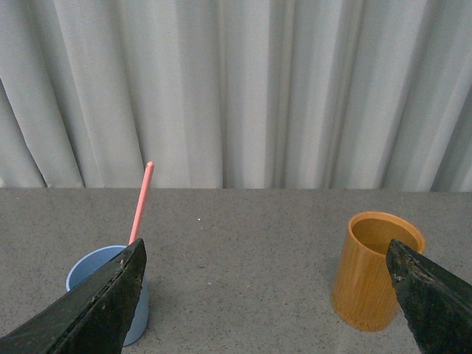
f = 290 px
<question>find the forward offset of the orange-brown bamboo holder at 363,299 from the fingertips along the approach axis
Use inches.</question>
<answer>6.1</answer>
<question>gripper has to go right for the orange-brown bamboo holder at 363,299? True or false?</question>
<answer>true</answer>
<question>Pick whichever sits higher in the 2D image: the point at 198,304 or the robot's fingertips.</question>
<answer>the robot's fingertips</answer>
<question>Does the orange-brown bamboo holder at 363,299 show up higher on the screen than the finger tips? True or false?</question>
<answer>false</answer>
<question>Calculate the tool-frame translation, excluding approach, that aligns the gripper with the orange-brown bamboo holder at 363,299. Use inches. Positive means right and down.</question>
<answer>(5.6, 8.9)</answer>
